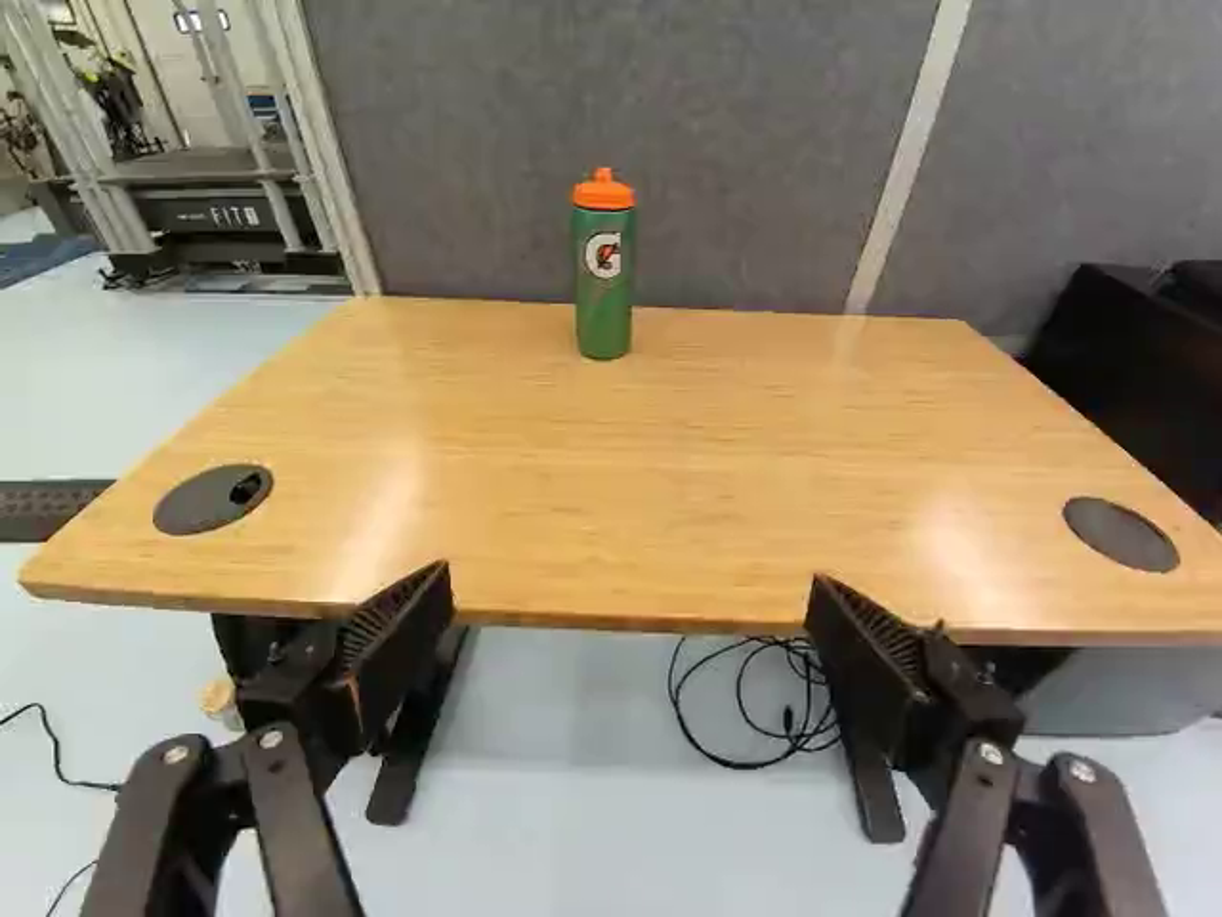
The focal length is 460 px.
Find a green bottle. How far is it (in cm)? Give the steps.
Location: (602, 285)
Opposite edges: (575, 264), (632, 264)
Apparent span = 632 − 575 = 57 px
True span ≈ 6.9 cm
Depth = focal length × true span / apparent span = 460 × 6.9 / 57 = 55.7 cm
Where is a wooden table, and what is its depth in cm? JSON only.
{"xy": [575, 459], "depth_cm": 46.0}
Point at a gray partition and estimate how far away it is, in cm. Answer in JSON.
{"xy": [631, 113], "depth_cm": 63.4}
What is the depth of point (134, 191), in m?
2.322
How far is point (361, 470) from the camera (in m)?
0.439
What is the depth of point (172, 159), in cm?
260.5
